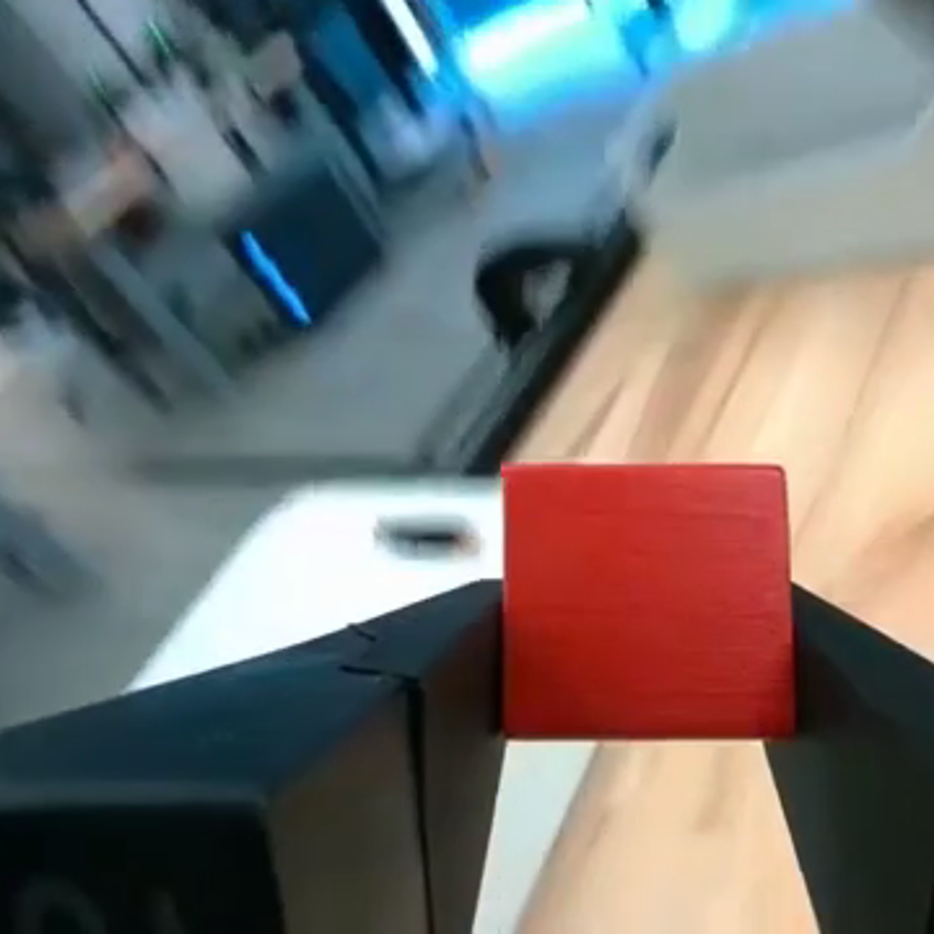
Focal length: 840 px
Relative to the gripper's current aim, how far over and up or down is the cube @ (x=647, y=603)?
Right by 0 cm / up by 1 cm
